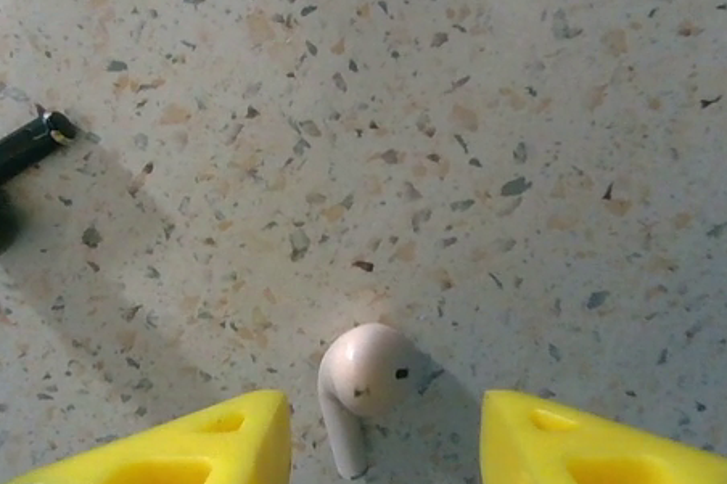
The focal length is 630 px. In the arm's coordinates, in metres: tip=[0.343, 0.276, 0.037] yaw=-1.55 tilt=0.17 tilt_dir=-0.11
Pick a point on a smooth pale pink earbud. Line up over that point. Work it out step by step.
Smooth pale pink earbud: at (370, 365)
Where the gripper would land: (383, 379)
Offset right in the image ~ -0.002 m
Offset up in the image ~ 0.002 m
Image right, in the arm's axes = (cos(yaw), sin(yaw)) = (cos(-1.55), sin(-1.55)) = (0.021, -1.000)
Image up, in the arm's axes = (-sin(yaw), cos(yaw)) = (1.000, 0.021)
Move = offset right * image right + offset up * image up = -0.002 * (0.021, -1.000) + 0.002 * (1.000, 0.021) = (0.002, 0.002) m
New position = tip + move = (0.343, 0.276) + (0.002, 0.002) = (0.345, 0.278) m
Distance to move = sqrt(0.002**2 + 0.002**2) = 0.003 m
Lined up to begin with (within 0.02 m)? 0.003 < 0.02, so yes
